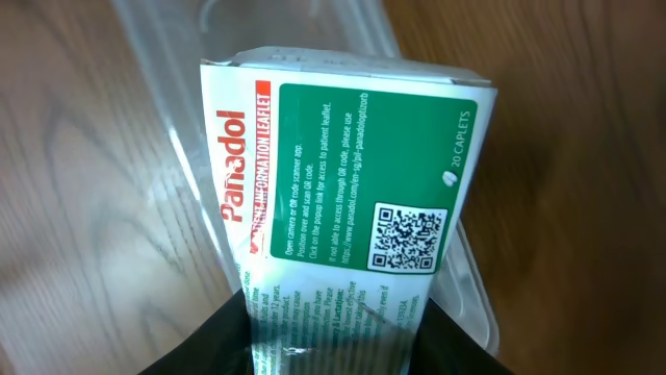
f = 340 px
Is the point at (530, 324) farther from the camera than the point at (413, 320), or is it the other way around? The point at (530, 324).
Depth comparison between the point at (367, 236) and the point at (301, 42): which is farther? The point at (301, 42).
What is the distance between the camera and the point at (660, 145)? Approx. 271 millimeters.
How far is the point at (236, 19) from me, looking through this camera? Approx. 275 millimeters.
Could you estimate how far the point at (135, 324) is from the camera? Approx. 298 millimeters.
